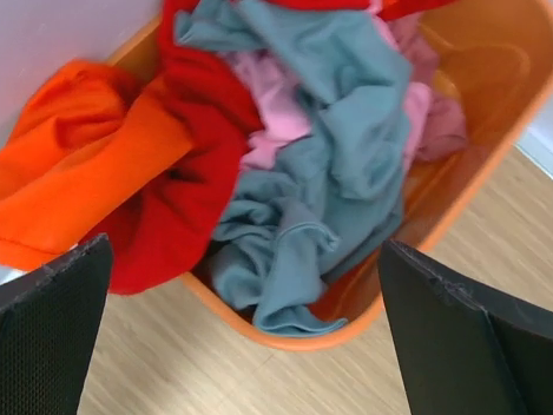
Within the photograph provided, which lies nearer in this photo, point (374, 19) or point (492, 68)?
point (374, 19)

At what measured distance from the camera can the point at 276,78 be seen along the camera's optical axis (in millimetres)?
353

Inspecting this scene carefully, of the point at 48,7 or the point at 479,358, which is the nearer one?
the point at 479,358

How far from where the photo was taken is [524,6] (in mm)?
406

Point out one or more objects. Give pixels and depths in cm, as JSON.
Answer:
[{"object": "orange basket", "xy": [524, 59], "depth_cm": 42.0}, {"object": "muted blue-teal t-shirt", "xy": [335, 130], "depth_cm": 35.1}]

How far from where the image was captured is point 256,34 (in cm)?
32.9

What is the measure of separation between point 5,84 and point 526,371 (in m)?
0.287

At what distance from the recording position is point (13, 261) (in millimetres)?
266

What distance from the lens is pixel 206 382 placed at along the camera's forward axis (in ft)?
1.490

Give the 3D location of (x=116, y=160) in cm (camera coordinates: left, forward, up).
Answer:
(9.4, 26.6, 2.7)

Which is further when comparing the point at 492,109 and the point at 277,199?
the point at 492,109

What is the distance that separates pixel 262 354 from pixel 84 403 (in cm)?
17.4

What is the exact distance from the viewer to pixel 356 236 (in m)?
0.410

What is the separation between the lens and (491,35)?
1.452ft

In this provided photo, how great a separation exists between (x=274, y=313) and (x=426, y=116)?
10.41 inches

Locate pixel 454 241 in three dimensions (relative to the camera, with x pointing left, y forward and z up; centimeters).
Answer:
(-19.8, 52.4, -3.7)

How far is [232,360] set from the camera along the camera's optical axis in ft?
1.516

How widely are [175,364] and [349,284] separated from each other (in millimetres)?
187
